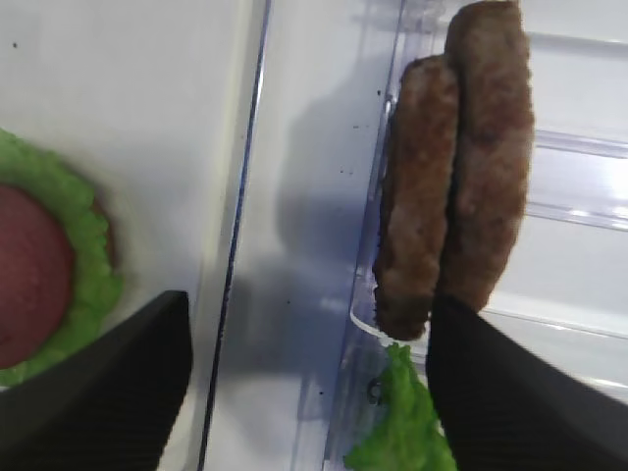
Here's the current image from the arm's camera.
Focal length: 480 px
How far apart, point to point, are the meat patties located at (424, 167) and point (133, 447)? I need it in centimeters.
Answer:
8.4cm
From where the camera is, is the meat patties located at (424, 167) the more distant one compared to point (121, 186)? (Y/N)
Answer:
N
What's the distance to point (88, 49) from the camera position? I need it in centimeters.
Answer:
21.9cm
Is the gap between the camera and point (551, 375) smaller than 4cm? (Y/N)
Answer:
N
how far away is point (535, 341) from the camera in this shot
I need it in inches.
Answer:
8.1in
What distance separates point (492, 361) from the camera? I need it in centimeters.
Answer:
8.7cm
